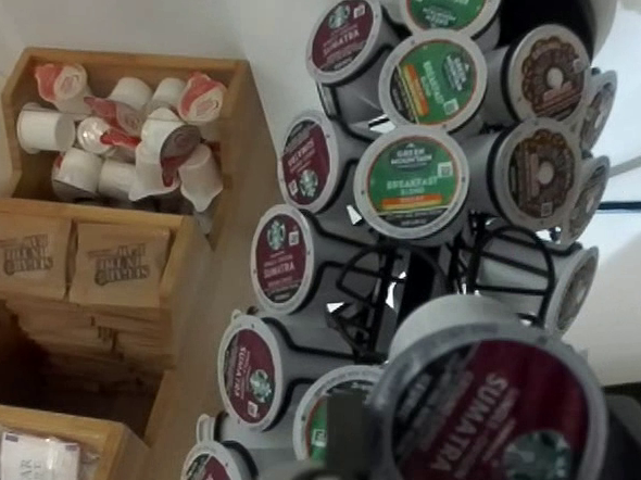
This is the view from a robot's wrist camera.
### If detections are sorted by top-left-origin y in ascending order, which comes first, the green-lidded pod at column 410, row 184 or the coffee capsule at column 490, row 438?
the green-lidded pod

### With a gradient filter shading the lower part of the frame, which of the coffee capsule at column 490, row 438 or the green-lidded pod at column 410, row 184 receives heavier shading?
the coffee capsule

### A robot must accept the correct claim about distance to the camera. Which does it accept: the green-lidded pod at column 410, row 184 is nearer or the coffee capsule at column 490, row 438 is nearer?
the coffee capsule is nearer

